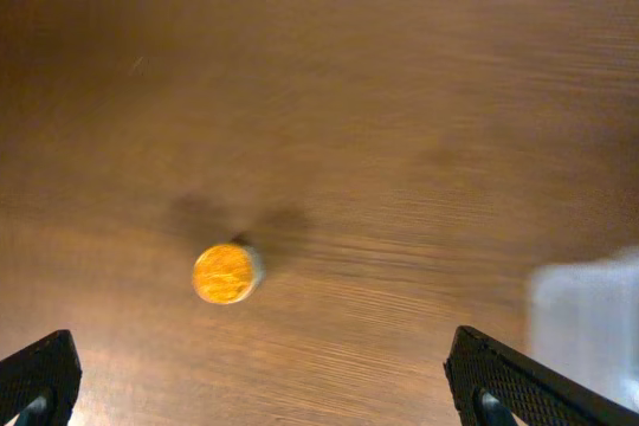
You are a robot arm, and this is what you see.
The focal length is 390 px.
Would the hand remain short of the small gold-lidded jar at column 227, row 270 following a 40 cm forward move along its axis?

no

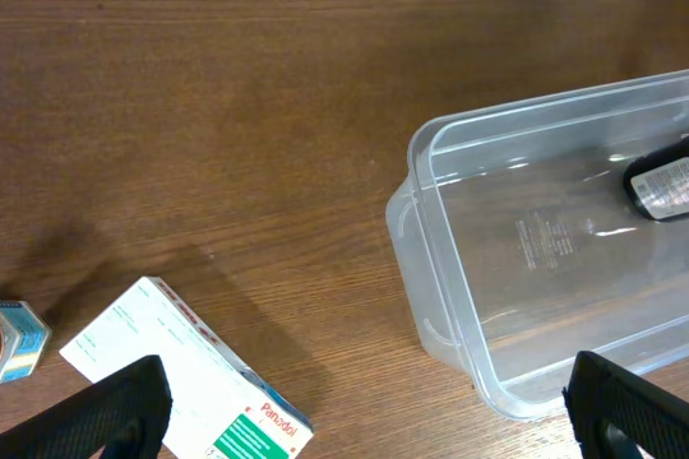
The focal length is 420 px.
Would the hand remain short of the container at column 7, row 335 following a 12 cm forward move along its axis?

no

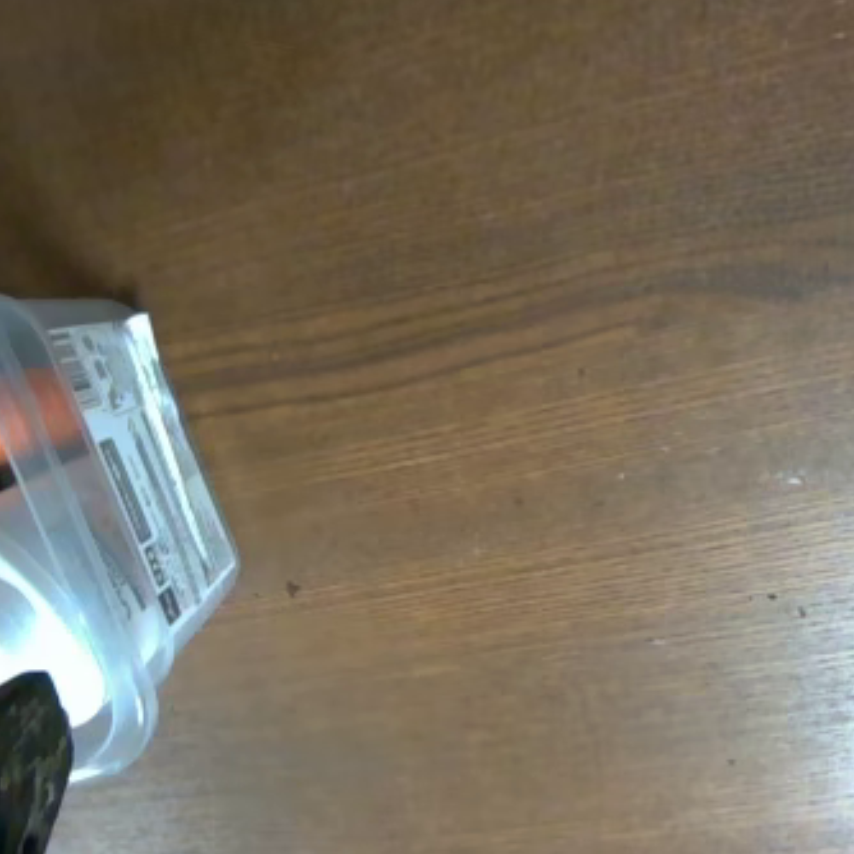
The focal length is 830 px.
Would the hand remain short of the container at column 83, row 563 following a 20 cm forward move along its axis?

no

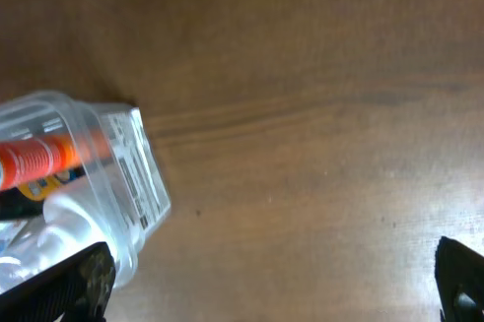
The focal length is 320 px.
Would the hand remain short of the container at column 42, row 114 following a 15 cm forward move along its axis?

no

